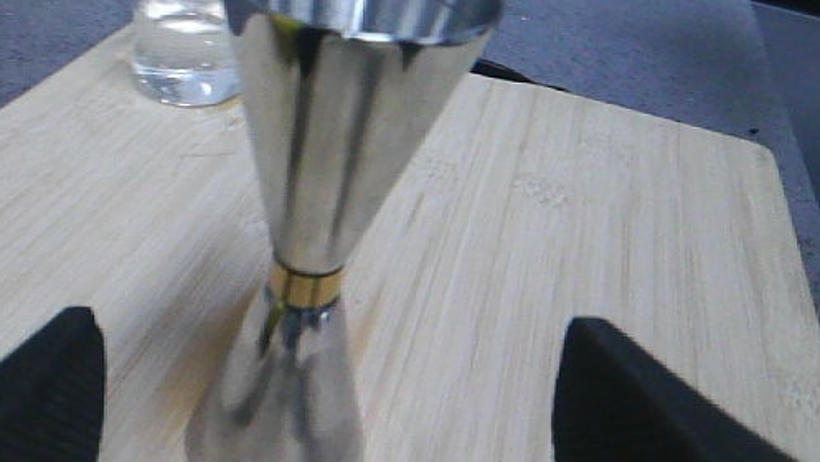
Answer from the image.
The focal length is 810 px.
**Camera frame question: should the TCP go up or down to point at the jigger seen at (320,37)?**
Up

